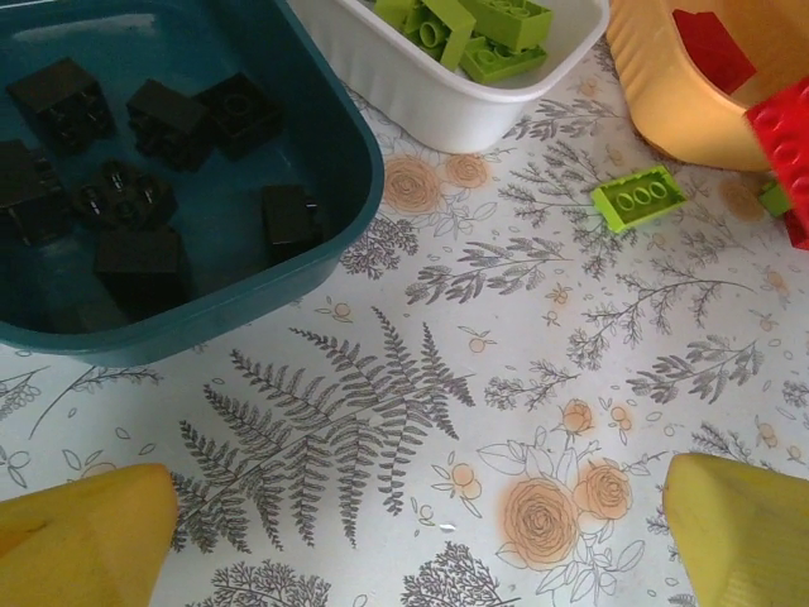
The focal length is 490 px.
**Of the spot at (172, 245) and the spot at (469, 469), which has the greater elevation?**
the spot at (172, 245)

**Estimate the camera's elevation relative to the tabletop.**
23.3 cm

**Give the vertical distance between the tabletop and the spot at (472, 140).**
2.3 cm

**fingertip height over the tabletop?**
13.7 cm

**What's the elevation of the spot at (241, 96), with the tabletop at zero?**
2.8 cm

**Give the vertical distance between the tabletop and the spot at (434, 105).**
4.0 cm

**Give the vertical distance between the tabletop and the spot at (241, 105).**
2.4 cm

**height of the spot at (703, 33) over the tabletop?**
3.2 cm

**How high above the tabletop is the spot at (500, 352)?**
0.0 cm

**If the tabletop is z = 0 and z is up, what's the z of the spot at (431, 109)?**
3.7 cm

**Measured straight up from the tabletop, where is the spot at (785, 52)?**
3.5 cm

